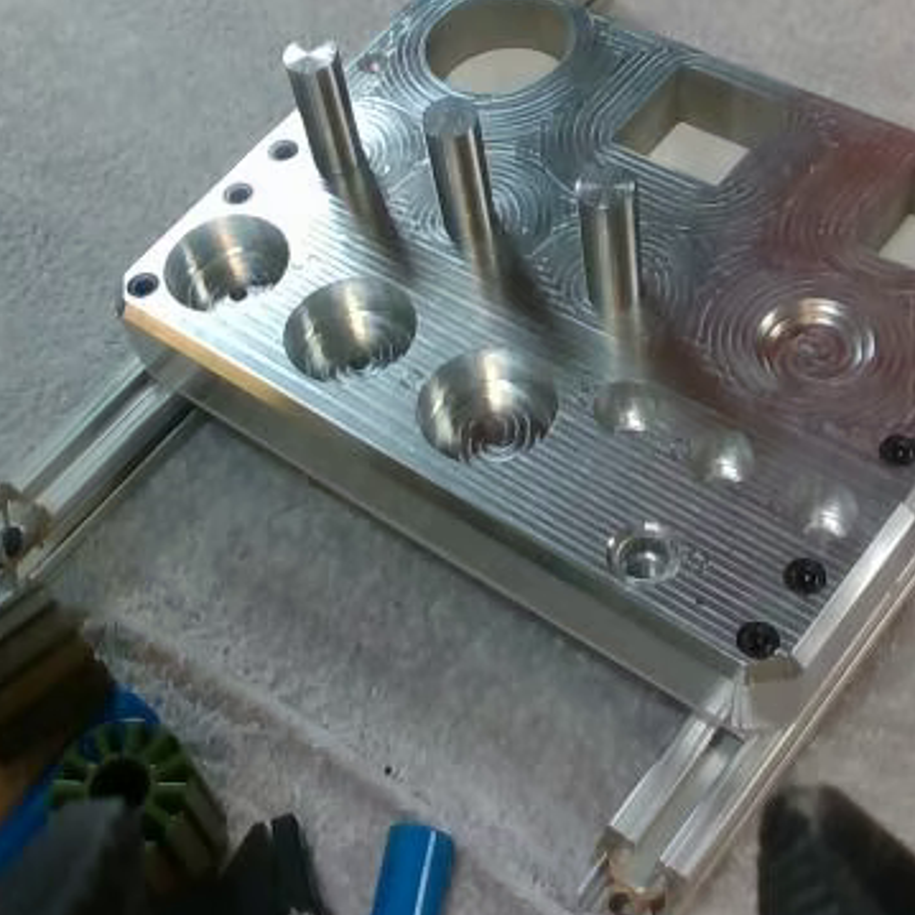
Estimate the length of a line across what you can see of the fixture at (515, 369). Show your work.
Actual size ≈ 24.5 cm
Edge pixels: (209, 188), (906, 601)
Size in the image = √((906 - 209)² + (601 - 188)²) = 810 px
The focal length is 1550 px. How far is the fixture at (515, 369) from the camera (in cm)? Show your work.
Depth = focal length × actual size / size in the image = 1550 × 24.5 / 810 = 46.9 cm
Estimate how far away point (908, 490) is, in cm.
40.1
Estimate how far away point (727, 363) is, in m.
0.43
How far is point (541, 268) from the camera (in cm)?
46.1
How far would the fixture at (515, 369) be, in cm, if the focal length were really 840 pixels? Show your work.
Depth = focal length × actual size / size in the image = 840 × 24.5 / 810 = 25.4 cm
